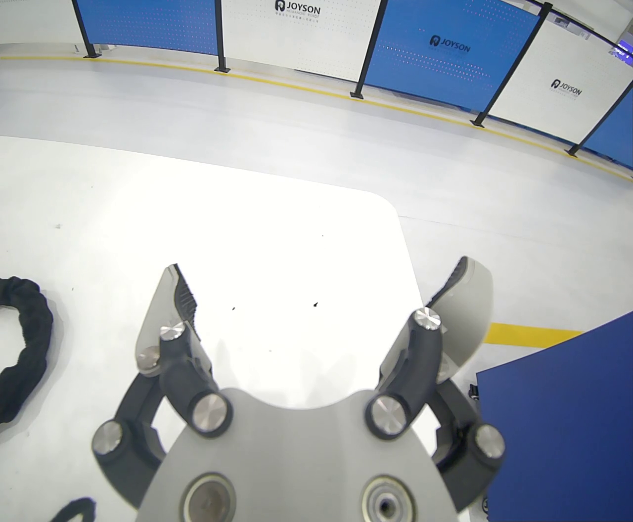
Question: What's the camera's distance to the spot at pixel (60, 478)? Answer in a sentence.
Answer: It's 0.5 feet away.

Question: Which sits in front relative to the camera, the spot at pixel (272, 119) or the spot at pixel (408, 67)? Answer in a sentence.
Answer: Pretty sure it's the spot at pixel (272, 119).

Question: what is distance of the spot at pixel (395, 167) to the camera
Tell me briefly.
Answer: Depth: 5.6 feet.

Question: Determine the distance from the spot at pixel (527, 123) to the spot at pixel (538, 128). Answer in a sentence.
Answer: They're about 0.6 feet apart.

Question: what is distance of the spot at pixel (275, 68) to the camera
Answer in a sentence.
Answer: It's 7.8 feet away.

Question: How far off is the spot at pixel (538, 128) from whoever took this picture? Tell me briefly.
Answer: 8.2 feet from the camera.

